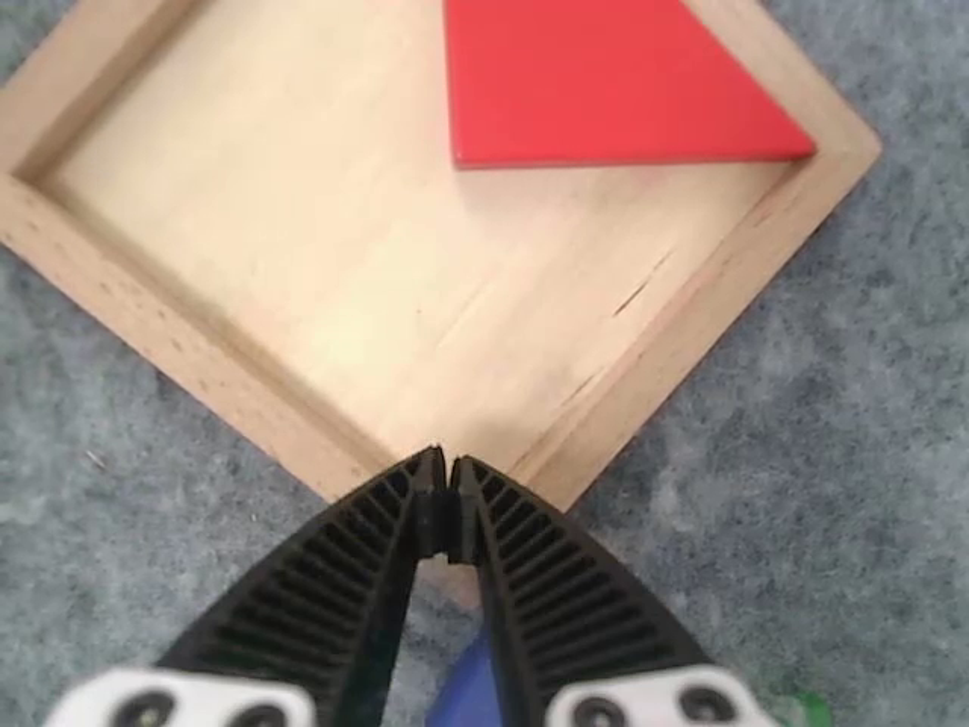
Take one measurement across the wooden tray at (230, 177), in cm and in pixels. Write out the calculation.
Actual size ≈ 14.0 cm
Edge pixels: (20, 254), (791, 254)
Size in the image = 791 − 20 = 771 px
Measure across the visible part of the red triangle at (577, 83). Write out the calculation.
Actual size ≈ 5.7 cm
Edge pixels: (450, 83), (756, 83)
Size in the image = 756 − 450 = 306 px
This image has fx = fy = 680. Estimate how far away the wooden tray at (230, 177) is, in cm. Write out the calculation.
Distance from the camera = focal length × actual size / size in the image = 680 × 14.0 / 771 = 12.3 cm
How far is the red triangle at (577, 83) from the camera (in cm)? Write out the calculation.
Distance from the camera = focal length × actual size / size in the image = 680 × 5.7 / 306 = 12.7 cm
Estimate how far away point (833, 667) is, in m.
0.156
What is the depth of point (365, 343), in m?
0.133
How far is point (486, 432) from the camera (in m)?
0.138
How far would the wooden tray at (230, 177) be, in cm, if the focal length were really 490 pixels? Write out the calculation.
Distance from the camera = focal length × actual size / size in the image = 490 × 14.0 / 771 = 8.9 cm
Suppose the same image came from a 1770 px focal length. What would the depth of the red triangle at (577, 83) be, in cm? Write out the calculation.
Distance from the camera = focal length × actual size / size in the image = 1770 × 5.7 / 306 = 33.0 cm
